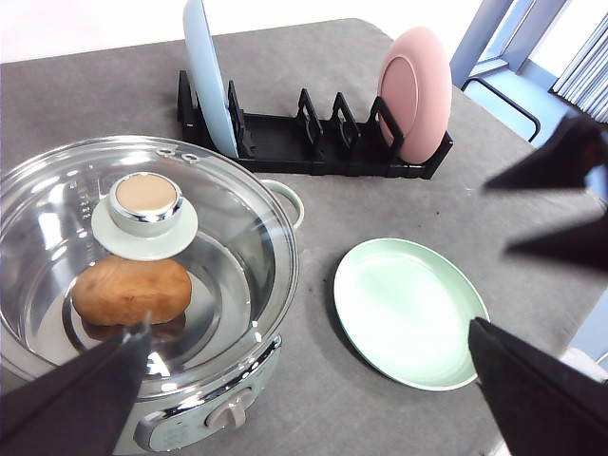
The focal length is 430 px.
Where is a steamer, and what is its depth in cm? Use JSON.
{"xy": [204, 394], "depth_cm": 29.4}
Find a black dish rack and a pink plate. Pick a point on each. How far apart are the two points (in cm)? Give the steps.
Black dish rack: at (313, 142), depth ≈ 65.5 cm
Pink plate: at (417, 90), depth ≈ 60.7 cm
Offset in the image plane ≈ 15.9 cm
Depth offset = 65.5 - 60.7 = 4.8 cm
Straight-line distance = √(offset in the image plane² + depth offset²) = √(15.9² + 4.8²) = 16.6 cm
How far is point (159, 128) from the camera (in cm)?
63.3
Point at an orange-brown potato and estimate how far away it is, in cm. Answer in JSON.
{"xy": [131, 290], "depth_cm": 35.3}
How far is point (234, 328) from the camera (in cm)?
42.5
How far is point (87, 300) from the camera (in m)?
0.349
